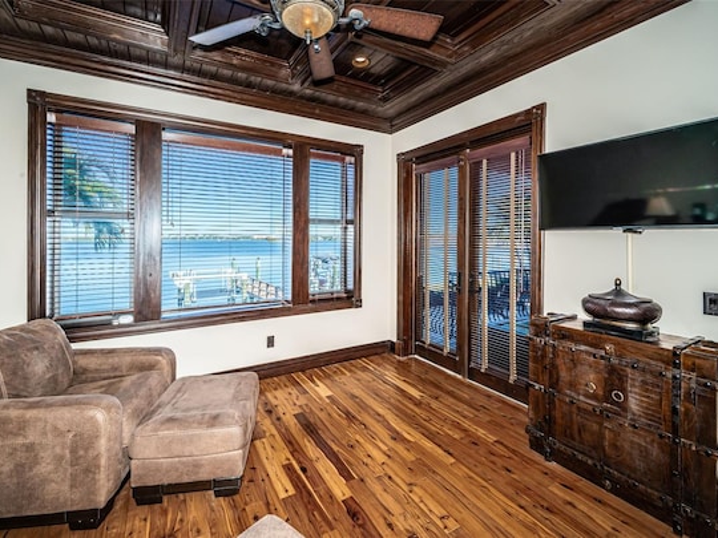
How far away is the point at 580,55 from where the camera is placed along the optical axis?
99.4 inches

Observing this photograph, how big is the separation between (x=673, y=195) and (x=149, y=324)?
384 cm

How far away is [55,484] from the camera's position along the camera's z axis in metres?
1.62

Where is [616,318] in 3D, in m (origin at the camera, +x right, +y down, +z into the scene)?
(1.47, 0.28, 2.04)

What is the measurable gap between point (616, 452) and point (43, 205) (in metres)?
4.22

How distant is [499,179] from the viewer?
10.5ft

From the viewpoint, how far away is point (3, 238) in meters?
2.57

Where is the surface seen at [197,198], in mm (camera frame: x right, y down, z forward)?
(-1556, -678, 3343)

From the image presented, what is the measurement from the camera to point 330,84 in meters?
3.56

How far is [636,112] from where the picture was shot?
2254 mm

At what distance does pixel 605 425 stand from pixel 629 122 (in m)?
1.88

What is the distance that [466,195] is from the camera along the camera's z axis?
3.51 metres

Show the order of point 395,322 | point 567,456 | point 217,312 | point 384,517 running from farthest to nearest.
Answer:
point 395,322 > point 217,312 > point 567,456 > point 384,517

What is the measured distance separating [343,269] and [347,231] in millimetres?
455

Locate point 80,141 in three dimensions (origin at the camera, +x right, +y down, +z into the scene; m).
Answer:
(-2.30, -1.05, 2.84)

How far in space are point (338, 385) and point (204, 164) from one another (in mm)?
2542

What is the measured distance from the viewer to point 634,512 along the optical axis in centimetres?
187

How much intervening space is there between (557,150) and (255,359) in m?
3.26

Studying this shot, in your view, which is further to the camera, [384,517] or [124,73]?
[124,73]

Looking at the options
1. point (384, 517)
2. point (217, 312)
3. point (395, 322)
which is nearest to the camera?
point (384, 517)

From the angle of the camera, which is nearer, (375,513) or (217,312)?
(375,513)

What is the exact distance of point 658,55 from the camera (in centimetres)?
214

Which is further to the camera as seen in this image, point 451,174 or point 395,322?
point 395,322
